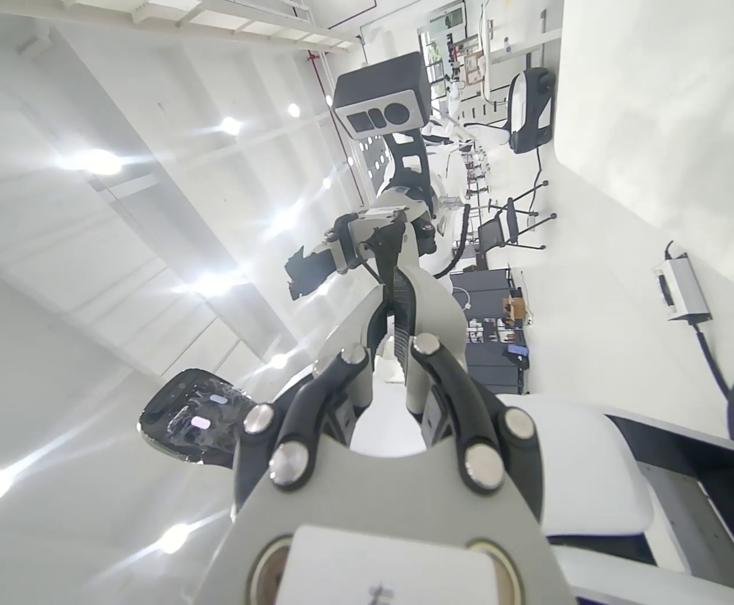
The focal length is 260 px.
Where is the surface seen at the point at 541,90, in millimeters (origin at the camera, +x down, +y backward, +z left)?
(-1738, -2313, -1382)

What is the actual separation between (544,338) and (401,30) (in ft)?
23.469

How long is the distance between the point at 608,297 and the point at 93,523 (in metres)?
5.418

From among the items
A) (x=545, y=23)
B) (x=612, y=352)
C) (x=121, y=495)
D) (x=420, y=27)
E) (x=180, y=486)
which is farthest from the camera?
(x=420, y=27)

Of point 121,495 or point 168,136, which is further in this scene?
point 168,136

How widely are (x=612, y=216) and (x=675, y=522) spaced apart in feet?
5.653

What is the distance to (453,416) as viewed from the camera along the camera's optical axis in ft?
0.226

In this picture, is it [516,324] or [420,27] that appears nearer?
[516,324]

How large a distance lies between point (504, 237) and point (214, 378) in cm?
351.3

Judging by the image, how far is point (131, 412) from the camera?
3120mm

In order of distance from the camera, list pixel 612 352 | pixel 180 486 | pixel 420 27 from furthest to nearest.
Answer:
1. pixel 420 27
2. pixel 180 486
3. pixel 612 352

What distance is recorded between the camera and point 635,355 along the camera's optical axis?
1.516 metres

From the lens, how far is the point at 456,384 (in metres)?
0.076

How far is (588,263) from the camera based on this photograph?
6.615 feet

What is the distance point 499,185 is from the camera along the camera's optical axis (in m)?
4.168

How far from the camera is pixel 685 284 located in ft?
3.423

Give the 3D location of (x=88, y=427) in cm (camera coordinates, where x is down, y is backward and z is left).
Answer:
(159.2, -280.1, 331.4)

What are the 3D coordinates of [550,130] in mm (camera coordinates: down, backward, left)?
(-1501, -2523, -1600)

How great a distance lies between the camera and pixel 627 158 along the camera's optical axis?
31.8cm

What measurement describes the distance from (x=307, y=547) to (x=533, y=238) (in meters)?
3.991

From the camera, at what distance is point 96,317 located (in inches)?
117.63

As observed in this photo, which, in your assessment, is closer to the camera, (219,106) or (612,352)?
(612,352)

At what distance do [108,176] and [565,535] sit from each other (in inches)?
197.08
